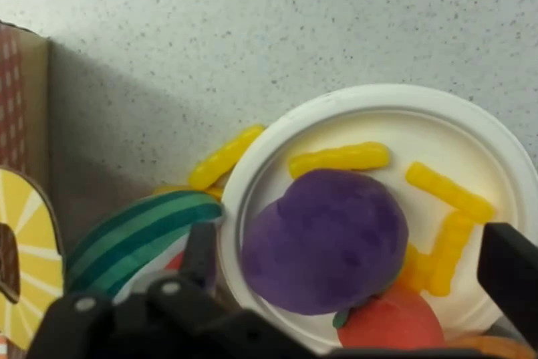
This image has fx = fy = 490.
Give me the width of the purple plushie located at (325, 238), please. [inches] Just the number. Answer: 3.3
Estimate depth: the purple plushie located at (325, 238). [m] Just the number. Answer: 0.230
